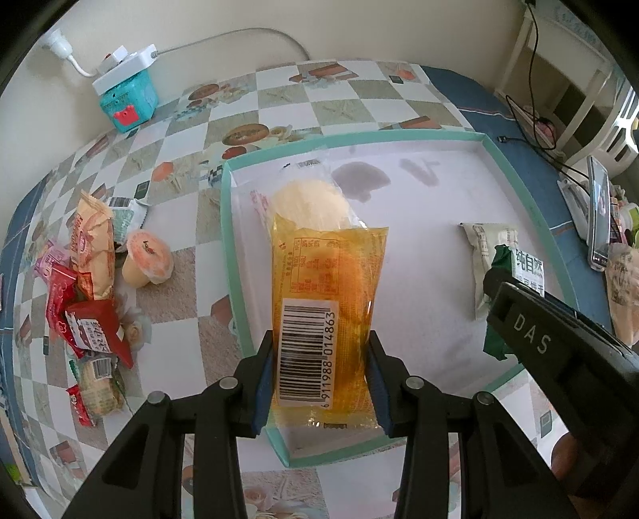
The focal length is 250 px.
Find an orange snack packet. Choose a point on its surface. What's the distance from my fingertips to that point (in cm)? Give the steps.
Where the fingertips would meet: pixel (317, 338), depth ≈ 13.1 cm
Orange snack packet: pixel (324, 272), depth ≈ 10.6 cm
Forward = object depth - fingertip depth = 10.6 - 13.1 = -2.5 cm
Right of the fingertips ≈ 0.3 cm
Down from the fingertips ≈ -3.5 cm
Total distance = √(forward² + right² + down²) = √((-2.5)² + 0.3² + (-3.5)²) = 4.3 cm
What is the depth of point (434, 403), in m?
0.064
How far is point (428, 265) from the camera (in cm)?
18.0
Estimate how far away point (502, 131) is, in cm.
25.9
